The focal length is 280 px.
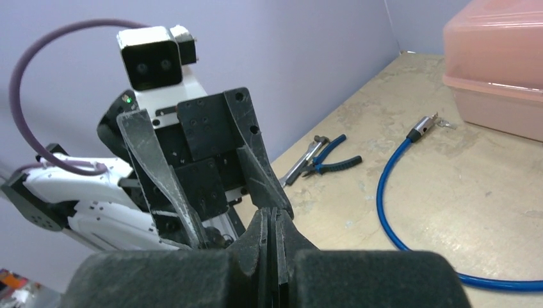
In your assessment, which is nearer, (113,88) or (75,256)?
(113,88)

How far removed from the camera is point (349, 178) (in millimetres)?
617

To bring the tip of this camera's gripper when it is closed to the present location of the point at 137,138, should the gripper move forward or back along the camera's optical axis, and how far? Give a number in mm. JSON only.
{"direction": "forward", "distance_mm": 47}

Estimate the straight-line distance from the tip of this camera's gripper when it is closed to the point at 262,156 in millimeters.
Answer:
64

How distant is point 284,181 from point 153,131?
1.741 ft

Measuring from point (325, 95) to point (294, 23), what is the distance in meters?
0.224

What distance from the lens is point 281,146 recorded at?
2.758 feet

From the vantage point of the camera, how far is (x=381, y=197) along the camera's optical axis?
532 mm

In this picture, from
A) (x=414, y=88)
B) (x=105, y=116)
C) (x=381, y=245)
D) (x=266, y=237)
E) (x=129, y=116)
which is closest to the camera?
(x=266, y=237)

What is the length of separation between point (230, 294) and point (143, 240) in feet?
1.677

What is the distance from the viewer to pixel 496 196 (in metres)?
0.431

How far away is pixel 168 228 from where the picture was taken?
0.669 ft

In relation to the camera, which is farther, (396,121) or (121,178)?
(396,121)

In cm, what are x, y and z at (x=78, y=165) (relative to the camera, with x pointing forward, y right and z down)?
(38.5, -27.7, 1.1)

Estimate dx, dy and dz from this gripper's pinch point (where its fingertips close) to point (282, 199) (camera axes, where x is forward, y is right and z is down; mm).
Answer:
(33, 6, 1)

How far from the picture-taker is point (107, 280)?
0.032m

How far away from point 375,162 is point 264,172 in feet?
1.550

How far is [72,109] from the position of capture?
59.2 centimetres

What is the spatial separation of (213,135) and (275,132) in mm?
597

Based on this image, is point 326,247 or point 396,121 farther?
point 396,121

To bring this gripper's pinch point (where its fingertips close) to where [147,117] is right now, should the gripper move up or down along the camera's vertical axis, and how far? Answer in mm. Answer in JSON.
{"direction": "up", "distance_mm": 55}

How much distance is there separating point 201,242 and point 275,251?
8.5 cm

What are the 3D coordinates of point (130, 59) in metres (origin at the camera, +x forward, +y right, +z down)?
(0.204, -0.108, -0.072)

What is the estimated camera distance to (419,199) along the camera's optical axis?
0.495m

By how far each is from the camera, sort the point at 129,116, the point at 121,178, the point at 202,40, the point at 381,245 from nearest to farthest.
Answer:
the point at 129,116 → the point at 121,178 → the point at 381,245 → the point at 202,40

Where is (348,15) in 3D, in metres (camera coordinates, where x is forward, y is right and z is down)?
(0.775, 0.201, -0.399)

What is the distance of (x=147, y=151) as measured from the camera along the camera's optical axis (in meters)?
0.192
